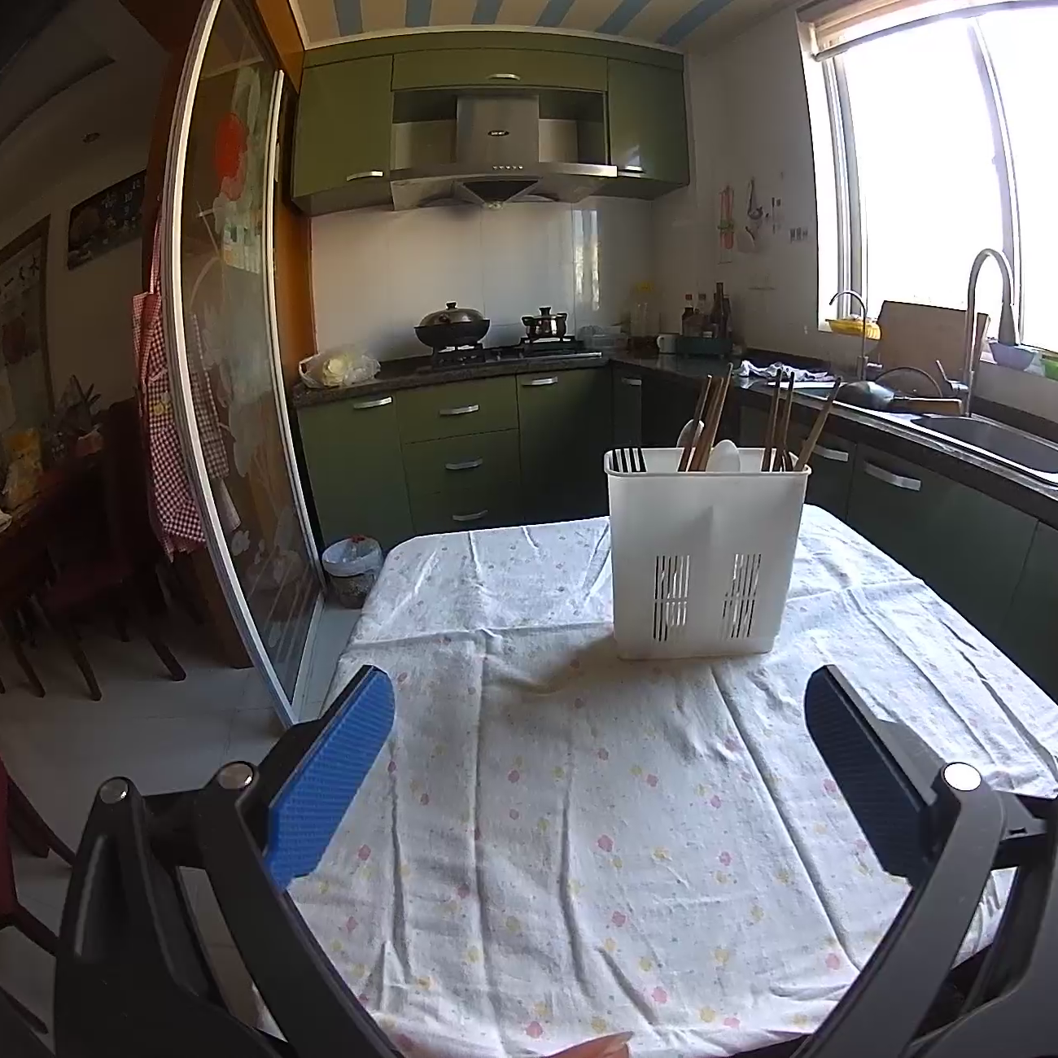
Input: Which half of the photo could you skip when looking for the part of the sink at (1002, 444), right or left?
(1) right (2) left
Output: (2) left
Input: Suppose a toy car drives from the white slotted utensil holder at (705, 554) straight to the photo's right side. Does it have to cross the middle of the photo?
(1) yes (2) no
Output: (2) no
